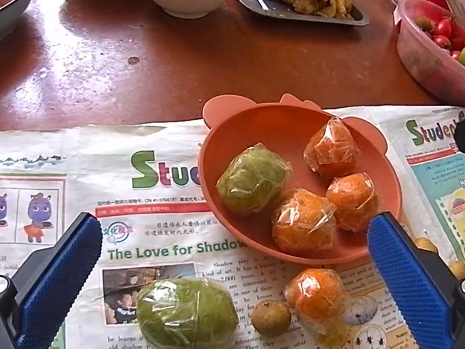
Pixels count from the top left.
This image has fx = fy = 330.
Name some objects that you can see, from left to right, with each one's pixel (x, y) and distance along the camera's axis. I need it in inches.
orange plastic bowl: [236, 123]; 10.0 in
green wrapped fruit: [257, 178]; 7.9 in
orange wrapped fruit: [304, 223]; 7.4 in
orange wrapped fruit: [319, 298]; 6.4 in
orange wrapped fruit: [333, 151]; 9.4 in
orange wrapped fruit: [354, 197]; 8.2 in

